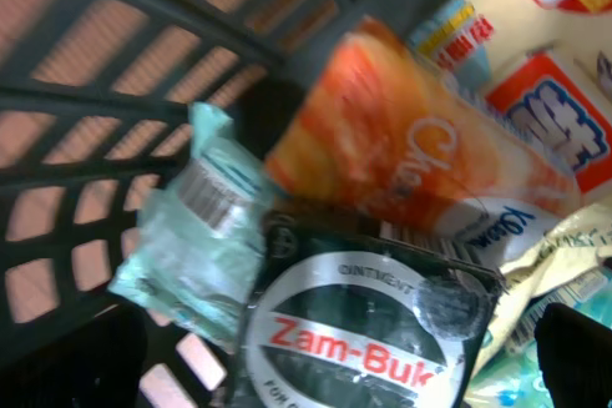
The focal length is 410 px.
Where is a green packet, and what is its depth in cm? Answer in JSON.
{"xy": [368, 313], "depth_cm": 10.2}
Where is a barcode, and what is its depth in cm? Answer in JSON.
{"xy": [213, 201], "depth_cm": 13.6}
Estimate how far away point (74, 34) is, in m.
0.083
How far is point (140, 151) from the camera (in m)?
0.143
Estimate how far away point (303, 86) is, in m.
0.155
